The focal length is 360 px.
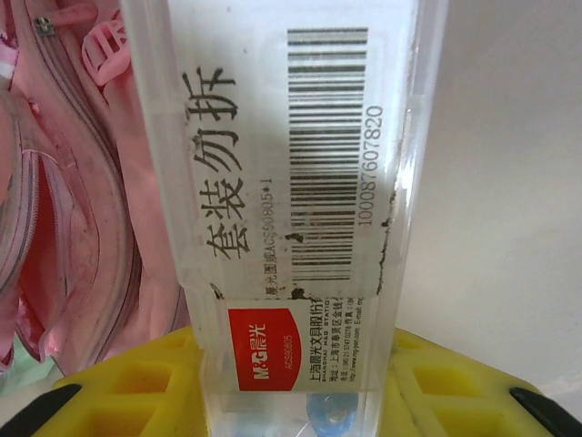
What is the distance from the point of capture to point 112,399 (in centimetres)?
6.0

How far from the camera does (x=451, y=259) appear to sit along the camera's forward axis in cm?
16.8

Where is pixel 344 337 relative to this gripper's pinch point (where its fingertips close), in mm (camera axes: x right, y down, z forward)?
(9, -10, -24)

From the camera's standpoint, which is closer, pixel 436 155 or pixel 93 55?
pixel 436 155

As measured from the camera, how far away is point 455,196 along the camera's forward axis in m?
0.16

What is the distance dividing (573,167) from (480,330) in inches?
3.17

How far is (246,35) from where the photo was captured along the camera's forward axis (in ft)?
0.17

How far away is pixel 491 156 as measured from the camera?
0.15 meters

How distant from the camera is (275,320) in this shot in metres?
0.07

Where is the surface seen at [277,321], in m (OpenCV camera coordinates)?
(-0.002, 0.020, 0.069)

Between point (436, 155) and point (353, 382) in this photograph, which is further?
point (436, 155)

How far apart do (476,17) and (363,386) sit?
147 mm

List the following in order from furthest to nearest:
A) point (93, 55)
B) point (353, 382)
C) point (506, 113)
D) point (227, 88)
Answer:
point (93, 55) > point (506, 113) > point (353, 382) > point (227, 88)

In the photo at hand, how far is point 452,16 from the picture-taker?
147 millimetres

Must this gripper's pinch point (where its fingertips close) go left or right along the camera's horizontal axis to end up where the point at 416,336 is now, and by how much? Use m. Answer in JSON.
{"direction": "right", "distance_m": 0.029}

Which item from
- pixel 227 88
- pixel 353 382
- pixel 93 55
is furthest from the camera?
pixel 93 55

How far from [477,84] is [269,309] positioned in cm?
13.5

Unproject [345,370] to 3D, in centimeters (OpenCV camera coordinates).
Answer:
(1.1, 3.1, 7.3)

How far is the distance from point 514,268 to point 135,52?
0.16 metres

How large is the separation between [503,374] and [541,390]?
0.395ft

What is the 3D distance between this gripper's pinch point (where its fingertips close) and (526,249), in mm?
113

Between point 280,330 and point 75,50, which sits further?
point 75,50

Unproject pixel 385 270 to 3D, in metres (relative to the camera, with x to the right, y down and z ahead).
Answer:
(0.017, 0.009, 0.064)

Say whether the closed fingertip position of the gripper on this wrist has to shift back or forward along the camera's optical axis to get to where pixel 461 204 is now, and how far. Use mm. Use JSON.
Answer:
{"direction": "forward", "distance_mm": 66}

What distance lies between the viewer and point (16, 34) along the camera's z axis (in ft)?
0.72

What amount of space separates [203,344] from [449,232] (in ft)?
0.44

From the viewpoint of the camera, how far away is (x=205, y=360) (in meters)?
0.07
